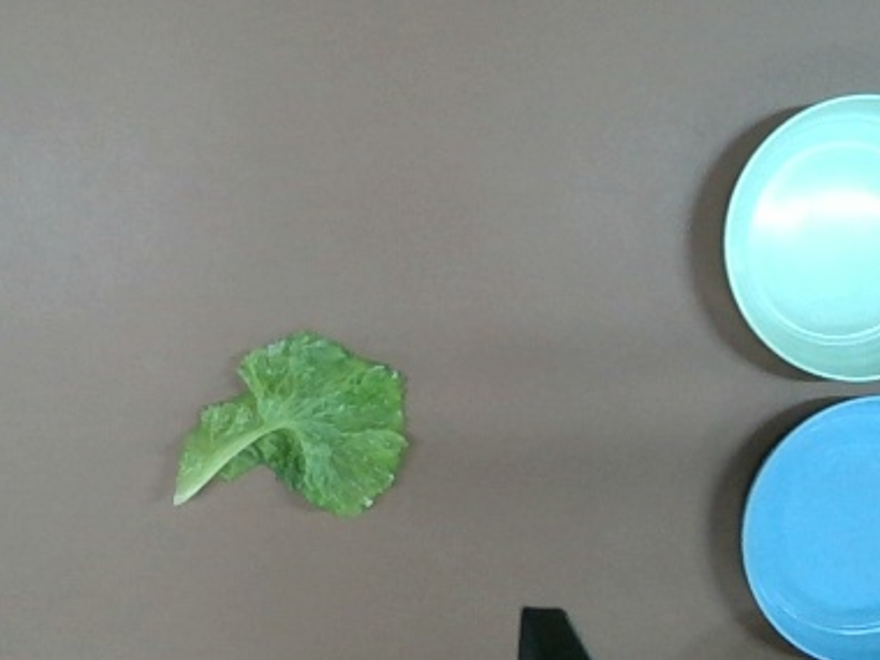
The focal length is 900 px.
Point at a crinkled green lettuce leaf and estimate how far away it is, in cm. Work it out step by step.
Location: (316, 415)
Opposite edges: (199, 414), (404, 429)
Span in the image = √((404 - 199)² + (429 - 414)²) = 206 px
True span ≈ 14.5 cm
Depth = focal length × true span / span in the image = 900 × 14.5 / 206 = 63.3 cm
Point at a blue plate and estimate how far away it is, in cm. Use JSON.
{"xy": [876, 540], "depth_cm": 65.2}
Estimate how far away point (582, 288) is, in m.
0.64
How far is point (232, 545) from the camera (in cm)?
64.4
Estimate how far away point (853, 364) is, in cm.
63.0
